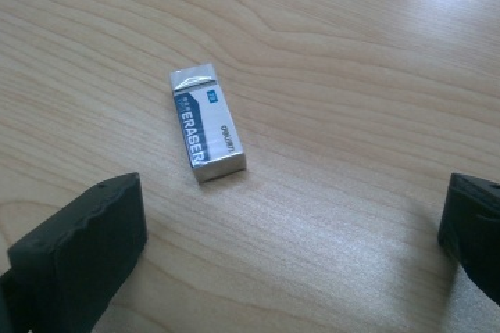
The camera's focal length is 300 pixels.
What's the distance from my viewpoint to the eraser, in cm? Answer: 10.2 cm.
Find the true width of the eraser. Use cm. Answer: Around 1.7 cm, I'd say.
